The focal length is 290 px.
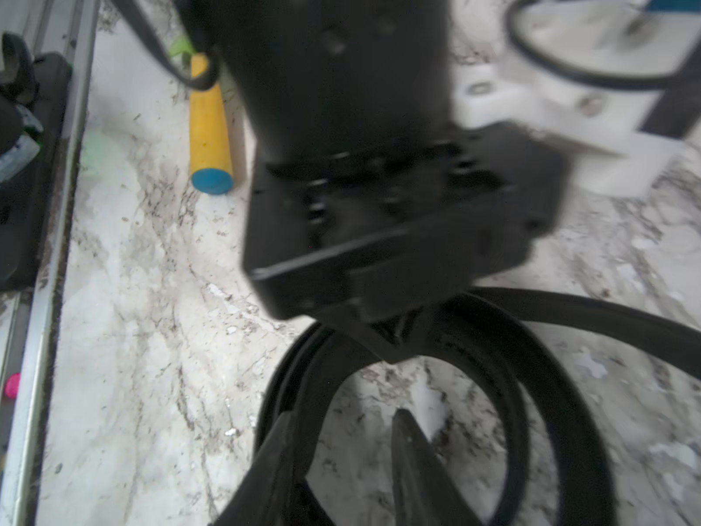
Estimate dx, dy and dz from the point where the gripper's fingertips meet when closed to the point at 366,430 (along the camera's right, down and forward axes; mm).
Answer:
(11, 24, 46)

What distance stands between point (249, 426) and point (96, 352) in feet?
0.307

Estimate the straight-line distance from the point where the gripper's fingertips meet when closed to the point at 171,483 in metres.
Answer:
0.097

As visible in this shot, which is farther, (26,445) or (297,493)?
(26,445)

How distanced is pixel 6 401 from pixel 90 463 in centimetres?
5.6

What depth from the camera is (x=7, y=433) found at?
0.134 meters

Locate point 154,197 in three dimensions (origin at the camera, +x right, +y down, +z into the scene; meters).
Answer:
(-0.132, -0.041, 0.191)

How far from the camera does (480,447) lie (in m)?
0.140

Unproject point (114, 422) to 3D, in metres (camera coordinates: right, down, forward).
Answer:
(-0.116, 0.073, 0.140)

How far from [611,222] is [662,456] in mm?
118

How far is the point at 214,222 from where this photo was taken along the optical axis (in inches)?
7.25

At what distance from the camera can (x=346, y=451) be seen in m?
0.138

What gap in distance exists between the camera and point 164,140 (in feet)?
0.692

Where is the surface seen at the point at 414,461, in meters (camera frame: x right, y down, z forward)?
(0.016, 0.046, 0.074)

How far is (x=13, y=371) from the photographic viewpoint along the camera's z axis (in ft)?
0.475

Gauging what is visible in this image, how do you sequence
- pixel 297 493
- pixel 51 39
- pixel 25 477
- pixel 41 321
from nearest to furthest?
pixel 297 493, pixel 25 477, pixel 41 321, pixel 51 39

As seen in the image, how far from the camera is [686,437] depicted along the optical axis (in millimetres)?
145

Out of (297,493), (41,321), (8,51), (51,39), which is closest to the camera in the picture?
(297,493)

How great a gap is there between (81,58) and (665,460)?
0.463 metres

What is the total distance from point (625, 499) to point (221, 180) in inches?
9.96

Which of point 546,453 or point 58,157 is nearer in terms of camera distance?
point 546,453

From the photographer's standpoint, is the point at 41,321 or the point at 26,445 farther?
the point at 41,321

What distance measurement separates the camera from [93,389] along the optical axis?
5.73 inches

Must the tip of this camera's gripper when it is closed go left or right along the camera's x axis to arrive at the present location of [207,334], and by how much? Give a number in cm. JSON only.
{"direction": "left", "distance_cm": 7.5}

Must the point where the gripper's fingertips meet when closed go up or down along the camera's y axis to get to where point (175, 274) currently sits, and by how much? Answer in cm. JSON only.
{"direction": "up", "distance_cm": 4.4}

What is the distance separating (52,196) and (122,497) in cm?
17.9

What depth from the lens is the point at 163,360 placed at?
5.96 inches
